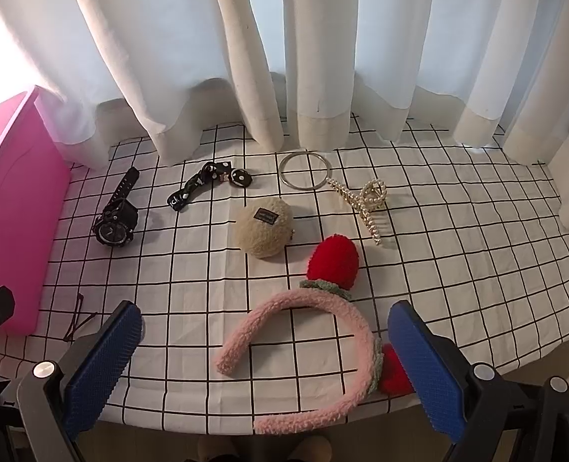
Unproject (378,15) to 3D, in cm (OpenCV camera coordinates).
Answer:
(12.5, -27.4, 31.3)

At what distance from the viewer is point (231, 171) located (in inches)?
15.57

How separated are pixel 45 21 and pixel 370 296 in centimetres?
55.5

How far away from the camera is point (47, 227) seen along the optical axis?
1.202 ft

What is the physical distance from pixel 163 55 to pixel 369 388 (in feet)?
1.552

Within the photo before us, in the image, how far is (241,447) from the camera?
840 mm

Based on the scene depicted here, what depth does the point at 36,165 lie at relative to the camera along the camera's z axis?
337 mm

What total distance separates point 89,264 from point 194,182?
0.621 ft

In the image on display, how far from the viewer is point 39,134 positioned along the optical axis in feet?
1.115

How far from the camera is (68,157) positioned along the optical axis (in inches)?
17.12

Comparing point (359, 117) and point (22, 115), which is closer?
point (22, 115)

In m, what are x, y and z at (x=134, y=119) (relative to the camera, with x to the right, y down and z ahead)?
(-0.256, -0.192, 0.463)

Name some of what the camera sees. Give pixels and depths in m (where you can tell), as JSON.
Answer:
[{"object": "dark hairpin", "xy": [69, 332], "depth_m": 0.314}, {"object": "silver bangle", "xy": [305, 171]}, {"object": "beige fluffy clip", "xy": [265, 228], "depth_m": 0.342}, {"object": "black scrunchie band", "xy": [206, 180]}, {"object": "black watch", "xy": [117, 222], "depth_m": 0.344}]

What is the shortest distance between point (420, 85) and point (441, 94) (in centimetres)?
3.9

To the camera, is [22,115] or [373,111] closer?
[22,115]

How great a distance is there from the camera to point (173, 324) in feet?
1.064

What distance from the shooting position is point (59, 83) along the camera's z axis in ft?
1.027

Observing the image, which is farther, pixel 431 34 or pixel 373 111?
pixel 373 111
